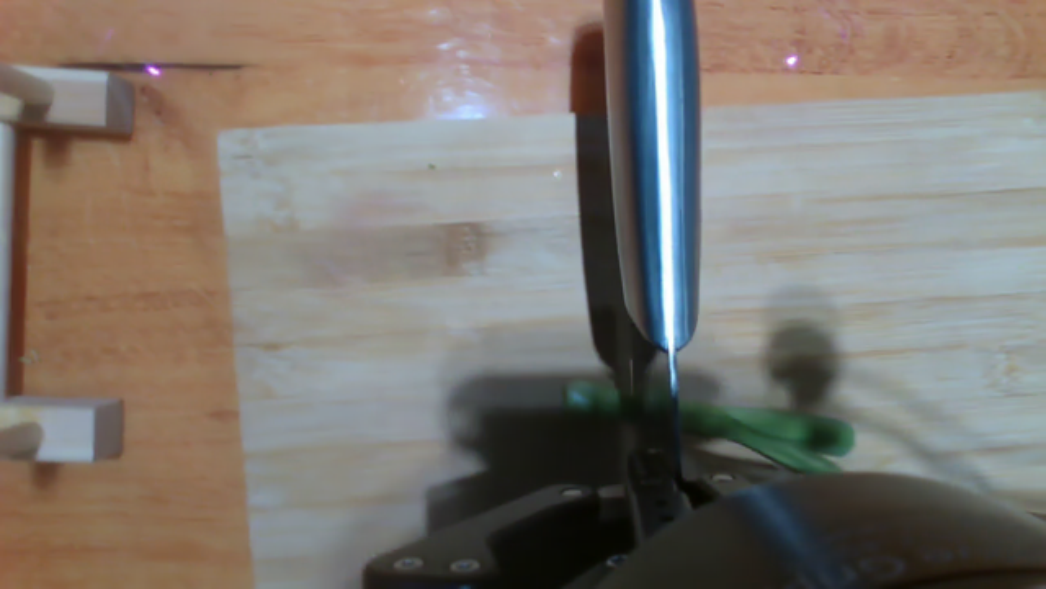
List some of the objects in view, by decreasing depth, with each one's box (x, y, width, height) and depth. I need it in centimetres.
- wooden cutting board: [219, 93, 827, 496], 26.1 cm
- green vegetable: [564, 381, 291, 92], 25.2 cm
- wooden rack: [0, 64, 134, 399], 25.1 cm

